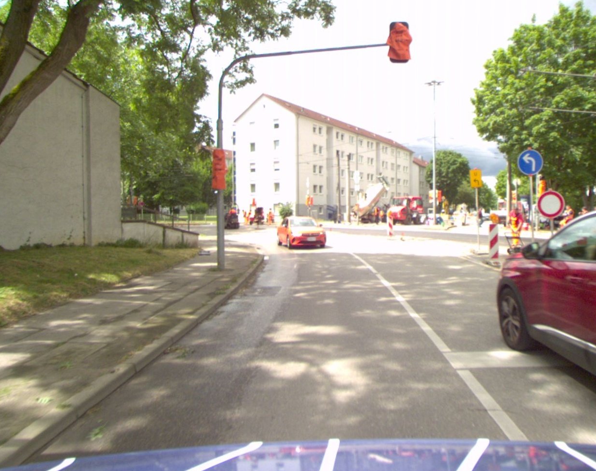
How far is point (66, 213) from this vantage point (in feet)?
41.9

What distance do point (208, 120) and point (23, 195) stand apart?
499cm

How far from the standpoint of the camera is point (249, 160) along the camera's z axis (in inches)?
2382

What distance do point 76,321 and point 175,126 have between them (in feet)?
27.6

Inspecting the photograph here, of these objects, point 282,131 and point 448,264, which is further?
point 282,131

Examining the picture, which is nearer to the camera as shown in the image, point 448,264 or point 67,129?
point 67,129

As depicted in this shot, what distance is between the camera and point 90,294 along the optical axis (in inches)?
339

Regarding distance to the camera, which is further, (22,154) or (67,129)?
(67,129)

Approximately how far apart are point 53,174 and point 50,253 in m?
2.15

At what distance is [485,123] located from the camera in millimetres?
28645

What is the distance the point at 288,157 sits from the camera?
5680cm

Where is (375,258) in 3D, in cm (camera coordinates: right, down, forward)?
(297, 87, 1648)

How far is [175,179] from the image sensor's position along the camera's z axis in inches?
2631

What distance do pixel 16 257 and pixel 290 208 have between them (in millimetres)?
43293

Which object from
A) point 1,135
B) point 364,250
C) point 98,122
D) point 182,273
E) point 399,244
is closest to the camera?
point 1,135

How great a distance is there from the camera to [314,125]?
195 feet

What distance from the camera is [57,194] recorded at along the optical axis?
12504 millimetres

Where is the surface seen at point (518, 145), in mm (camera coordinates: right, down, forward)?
(13532, -5510, 25704)

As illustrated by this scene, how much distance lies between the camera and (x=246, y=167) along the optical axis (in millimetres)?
60804

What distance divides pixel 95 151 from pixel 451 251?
13182mm

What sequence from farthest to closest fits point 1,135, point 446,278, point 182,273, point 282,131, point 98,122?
point 282,131, point 98,122, point 182,273, point 446,278, point 1,135

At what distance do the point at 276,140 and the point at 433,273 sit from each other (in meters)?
48.2

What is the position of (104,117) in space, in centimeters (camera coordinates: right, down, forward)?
(-571, -353, 1363)
